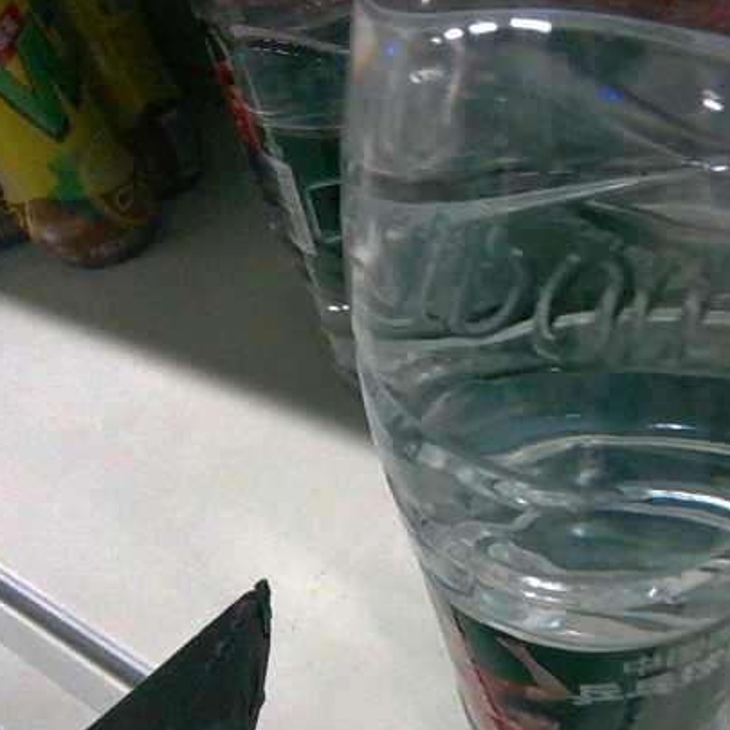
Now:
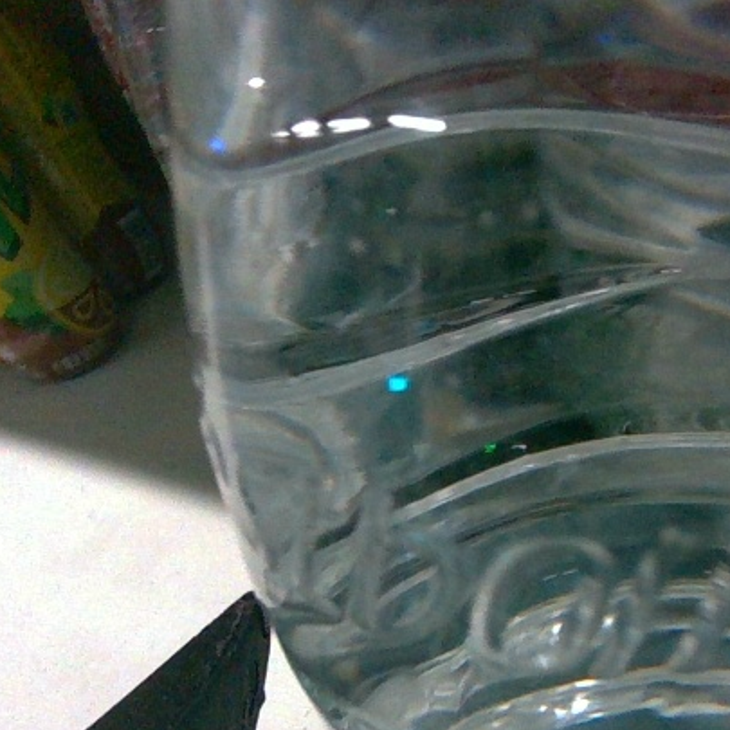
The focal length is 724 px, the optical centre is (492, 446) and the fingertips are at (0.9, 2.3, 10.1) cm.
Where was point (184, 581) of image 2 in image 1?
[212, 455]
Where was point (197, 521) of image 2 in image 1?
[221, 406]
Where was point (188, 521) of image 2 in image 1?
[213, 405]
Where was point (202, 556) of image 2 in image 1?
[227, 435]
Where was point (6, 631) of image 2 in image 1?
[44, 485]
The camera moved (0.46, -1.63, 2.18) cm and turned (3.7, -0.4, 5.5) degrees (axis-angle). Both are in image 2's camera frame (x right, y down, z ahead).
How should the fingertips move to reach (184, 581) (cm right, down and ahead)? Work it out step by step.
Same point in image 1: (212, 455)
Lens distortion: small
Corrected for the turn = (212, 455) rotated by (-3.7, 0.4, -5.5) degrees = (221, 528)
Disparity in y = 528 - 581 = -53 px
Pixels from centre = 528 - 446 = 82 px
Depth = (focal length * move down - pixels from centre * move ahead) / disparity = (724 * (-1.63) - 82 * 2.18) / (-53) = (-1180.12 - 178.76) / (-53) = -1358.88 / (-53) = 25.6 cm
Right of the camera = (x - centre x) * depth / focal length = (184 - 492) * 25.6 / 724 = -10.9 cm
Down from the camera = (y - centre y) * depth / focal length = (581 - 446) * 25.6 / 724 = 4.8 cm
Offset = (right, down, depth) - fingertips = (-10.9, 4.8, 25.6) - (0.9, 2.3, 10.1) = (-11.8, 2.5, 15.5) cm
Would closing now pinch that exact spot? no
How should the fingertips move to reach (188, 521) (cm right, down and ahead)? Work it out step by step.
Same point in image 1: (213, 405)
Lens distortion: small
Corrected for the turn = (213, 405) rotated by (-3.7, 0.4, -5.5) degrees = (218, 478)
Disparity in y = 478 - 521 = -43 px
Pixels from centre = 478 - 446 = 32 px
Depth = (focal length * move down - pixels from centre * move ahead) / disparity = (724 * (-1.63) - 32 * 2.18) / (-43) = (-1180.12 - 69.76) / (-43) = -1249.88 / (-43) = 29.1 cm
Right of the camera = (x - centre x) * depth / focal length = (188 - 492) * 29.1 / 724 = -12.2 cm
Down from the camera = (y - centre y) * depth / focal length = (521 - 446) * 29.1 / 724 = 3.0 cm
Offset = (right, down, depth) - fingertips = (-12.2, 3.0, 29.1) - (0.9, 2.3, 10.1) = (-13.1, 0.7, 19.0) cm
Would closing now pinch that exact spot? no
